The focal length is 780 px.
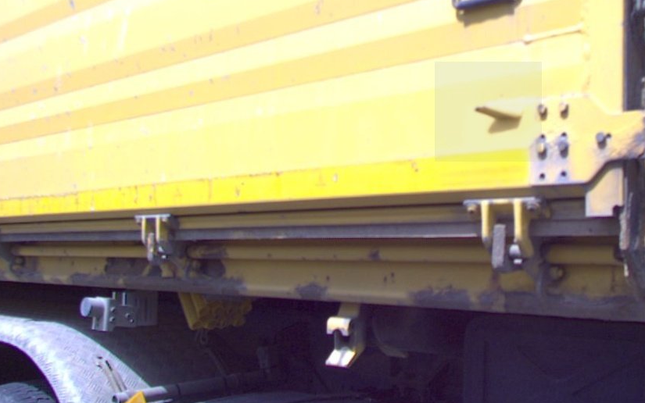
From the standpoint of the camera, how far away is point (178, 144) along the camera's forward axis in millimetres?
1973

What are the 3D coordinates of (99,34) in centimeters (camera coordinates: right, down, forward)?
(-47, -34, 173)

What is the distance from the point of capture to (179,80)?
1.99 m

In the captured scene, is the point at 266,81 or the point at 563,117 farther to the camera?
the point at 266,81

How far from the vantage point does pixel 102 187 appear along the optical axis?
2.24m

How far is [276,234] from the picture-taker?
5.18 feet

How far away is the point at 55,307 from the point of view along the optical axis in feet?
9.25

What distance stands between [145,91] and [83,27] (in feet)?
1.20

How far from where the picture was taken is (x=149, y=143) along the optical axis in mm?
2060

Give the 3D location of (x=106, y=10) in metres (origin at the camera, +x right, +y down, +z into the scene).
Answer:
(-0.43, -0.37, 1.64)

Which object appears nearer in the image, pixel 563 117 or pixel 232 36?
pixel 563 117

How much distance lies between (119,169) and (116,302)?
750mm

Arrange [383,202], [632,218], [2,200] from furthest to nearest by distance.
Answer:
[2,200]
[383,202]
[632,218]

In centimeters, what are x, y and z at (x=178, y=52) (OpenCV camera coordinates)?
(-36, -36, 201)

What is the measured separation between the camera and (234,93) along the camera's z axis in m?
1.94

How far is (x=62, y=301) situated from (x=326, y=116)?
1.64 metres

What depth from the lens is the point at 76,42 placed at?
1.82 meters

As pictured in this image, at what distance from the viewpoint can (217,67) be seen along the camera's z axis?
6.53 feet

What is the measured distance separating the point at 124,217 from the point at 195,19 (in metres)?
0.76

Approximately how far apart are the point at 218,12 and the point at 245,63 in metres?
0.13

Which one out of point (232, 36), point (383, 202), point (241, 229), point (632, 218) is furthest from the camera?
point (232, 36)

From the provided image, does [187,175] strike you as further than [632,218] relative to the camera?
Yes

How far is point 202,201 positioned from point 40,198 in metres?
0.85
